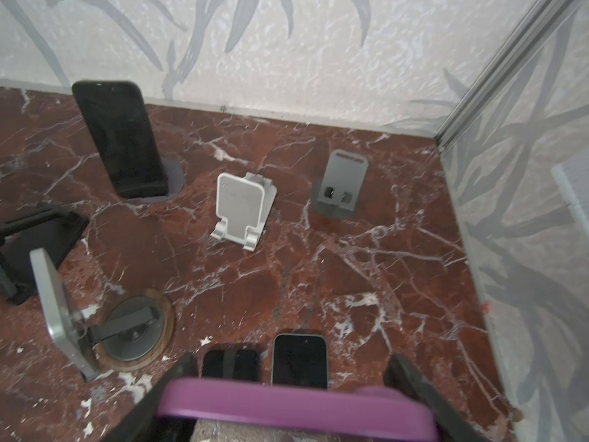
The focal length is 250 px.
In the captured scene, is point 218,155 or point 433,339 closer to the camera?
point 433,339

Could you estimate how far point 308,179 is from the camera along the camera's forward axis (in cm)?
45.4

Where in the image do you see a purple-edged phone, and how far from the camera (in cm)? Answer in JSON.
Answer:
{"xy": [289, 407], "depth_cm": 5.7}

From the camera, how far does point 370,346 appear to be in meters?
0.344

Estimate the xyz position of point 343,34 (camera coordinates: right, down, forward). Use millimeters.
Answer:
(80, -290, 418)

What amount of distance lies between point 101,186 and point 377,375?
0.496 metres

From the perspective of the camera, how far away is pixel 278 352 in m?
0.318

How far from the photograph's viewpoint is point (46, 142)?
0.424 meters

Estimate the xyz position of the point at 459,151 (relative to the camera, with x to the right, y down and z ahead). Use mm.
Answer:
(352, -138, 541)

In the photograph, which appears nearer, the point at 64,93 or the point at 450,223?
the point at 450,223

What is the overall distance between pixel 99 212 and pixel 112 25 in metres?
0.298

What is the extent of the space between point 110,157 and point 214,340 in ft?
0.871

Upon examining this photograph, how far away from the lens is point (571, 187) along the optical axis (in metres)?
0.243

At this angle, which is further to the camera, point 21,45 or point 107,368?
point 21,45

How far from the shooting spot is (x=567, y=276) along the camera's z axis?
33.3 centimetres

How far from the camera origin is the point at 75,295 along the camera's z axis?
32.6 centimetres

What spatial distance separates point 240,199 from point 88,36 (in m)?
0.409

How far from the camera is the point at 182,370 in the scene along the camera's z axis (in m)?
0.081
